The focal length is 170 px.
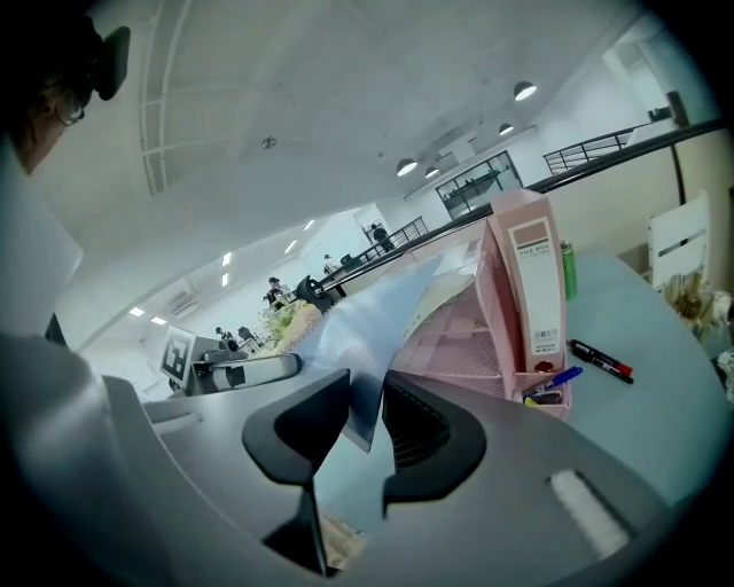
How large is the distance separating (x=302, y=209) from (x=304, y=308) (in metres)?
3.10

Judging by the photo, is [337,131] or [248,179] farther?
[337,131]

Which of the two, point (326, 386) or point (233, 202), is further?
point (233, 202)

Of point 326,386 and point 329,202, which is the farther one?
point 329,202

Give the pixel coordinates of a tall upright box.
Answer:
(535, 303)

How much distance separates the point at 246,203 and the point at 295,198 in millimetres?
896

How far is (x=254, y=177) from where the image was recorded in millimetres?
2212

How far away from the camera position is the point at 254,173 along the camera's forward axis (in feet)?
7.21

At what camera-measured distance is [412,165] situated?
3.36 metres

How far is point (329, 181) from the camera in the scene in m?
3.33

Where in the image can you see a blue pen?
(560, 377)

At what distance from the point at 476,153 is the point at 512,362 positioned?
708.4 centimetres

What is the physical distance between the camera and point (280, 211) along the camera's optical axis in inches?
103.18

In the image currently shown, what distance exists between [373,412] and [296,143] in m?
3.76

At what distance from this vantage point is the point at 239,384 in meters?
0.14

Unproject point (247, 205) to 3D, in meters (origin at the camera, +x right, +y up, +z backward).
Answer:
(-1.869, 1.227, -2.197)

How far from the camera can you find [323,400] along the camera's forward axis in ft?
0.26

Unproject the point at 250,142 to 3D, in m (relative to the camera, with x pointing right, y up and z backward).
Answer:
(-1.822, 2.207, -1.887)

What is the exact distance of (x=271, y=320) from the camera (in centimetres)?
44.6
